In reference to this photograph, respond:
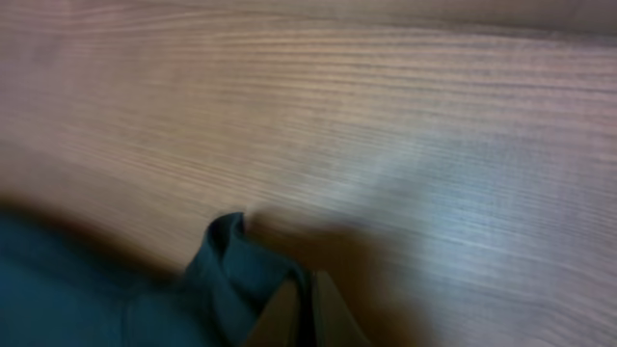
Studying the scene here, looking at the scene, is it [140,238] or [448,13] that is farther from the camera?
[140,238]

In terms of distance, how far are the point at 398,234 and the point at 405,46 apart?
127mm

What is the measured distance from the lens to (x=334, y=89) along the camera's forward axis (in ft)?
0.726

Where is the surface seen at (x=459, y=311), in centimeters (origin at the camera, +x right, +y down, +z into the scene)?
(8.5, 7.8, 17.2)

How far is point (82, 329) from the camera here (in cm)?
22.7

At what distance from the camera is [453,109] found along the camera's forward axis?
19.6 cm

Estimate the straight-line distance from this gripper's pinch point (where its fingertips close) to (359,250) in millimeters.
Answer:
106

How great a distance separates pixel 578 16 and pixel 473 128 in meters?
0.085

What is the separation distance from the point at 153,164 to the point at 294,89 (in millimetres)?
128

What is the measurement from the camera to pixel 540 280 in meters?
0.165

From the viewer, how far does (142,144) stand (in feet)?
0.848

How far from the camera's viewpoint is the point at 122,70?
0.282 metres

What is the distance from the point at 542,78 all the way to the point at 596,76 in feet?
0.086

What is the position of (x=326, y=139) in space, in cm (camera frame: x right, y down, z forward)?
(1.4, -2.3, 21.5)

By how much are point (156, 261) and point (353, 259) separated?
0.479 feet

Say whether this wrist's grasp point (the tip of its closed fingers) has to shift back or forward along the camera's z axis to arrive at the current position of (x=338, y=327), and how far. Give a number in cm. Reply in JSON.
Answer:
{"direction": "back", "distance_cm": 3.5}

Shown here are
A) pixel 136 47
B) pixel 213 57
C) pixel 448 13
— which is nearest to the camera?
pixel 448 13

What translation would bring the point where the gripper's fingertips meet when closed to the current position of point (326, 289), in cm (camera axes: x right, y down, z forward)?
(0.5, -0.6, -1.8)

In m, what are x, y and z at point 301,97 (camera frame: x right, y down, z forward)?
(-0.003, -0.054, 0.227)

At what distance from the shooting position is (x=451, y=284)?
6.94 inches

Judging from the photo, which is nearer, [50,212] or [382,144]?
[382,144]

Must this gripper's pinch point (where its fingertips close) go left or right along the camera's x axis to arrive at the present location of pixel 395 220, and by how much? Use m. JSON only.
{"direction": "right", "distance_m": 0.055}

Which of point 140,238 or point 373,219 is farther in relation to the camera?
point 140,238

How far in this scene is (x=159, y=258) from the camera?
23.2 centimetres

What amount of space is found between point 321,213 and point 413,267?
6.4 cm

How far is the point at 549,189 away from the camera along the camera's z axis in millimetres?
172

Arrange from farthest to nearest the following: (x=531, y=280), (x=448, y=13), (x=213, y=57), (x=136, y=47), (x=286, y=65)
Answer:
(x=136, y=47) > (x=213, y=57) > (x=286, y=65) > (x=448, y=13) > (x=531, y=280)
